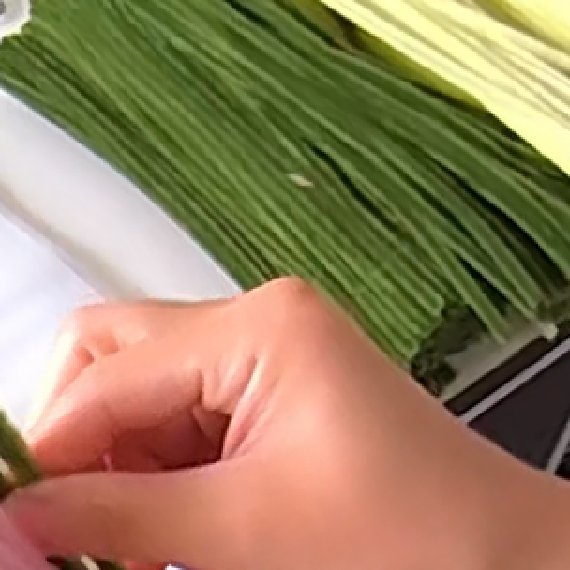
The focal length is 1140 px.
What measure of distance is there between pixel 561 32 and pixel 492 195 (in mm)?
132

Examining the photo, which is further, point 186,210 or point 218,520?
point 186,210

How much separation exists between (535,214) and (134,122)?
0.213 metres

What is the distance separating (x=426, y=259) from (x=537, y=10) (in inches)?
6.65

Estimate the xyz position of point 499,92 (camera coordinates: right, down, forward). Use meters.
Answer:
(0.094, -0.084, 0.511)

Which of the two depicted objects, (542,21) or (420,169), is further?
(542,21)

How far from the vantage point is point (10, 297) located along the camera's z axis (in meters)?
0.532

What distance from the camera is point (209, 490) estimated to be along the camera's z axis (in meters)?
0.221

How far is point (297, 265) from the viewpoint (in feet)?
1.702

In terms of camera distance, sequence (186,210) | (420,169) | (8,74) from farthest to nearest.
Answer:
(8,74) > (186,210) > (420,169)

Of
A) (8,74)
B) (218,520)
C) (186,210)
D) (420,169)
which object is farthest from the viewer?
(8,74)

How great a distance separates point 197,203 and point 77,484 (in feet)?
1.078

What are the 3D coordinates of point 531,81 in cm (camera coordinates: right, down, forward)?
(10.8, -8.9, 51.3)

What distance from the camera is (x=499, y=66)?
51.9 cm

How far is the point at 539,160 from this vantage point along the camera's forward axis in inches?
19.27

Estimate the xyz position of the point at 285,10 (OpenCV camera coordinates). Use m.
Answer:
(0.000, -0.128, 0.541)

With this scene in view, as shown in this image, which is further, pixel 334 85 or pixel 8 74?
pixel 8 74

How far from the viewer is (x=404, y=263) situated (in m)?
0.488

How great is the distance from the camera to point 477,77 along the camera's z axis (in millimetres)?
517

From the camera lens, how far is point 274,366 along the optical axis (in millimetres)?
227

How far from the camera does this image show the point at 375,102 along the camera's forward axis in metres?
0.508

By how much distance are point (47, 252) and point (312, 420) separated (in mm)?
345

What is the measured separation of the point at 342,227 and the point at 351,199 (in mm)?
13
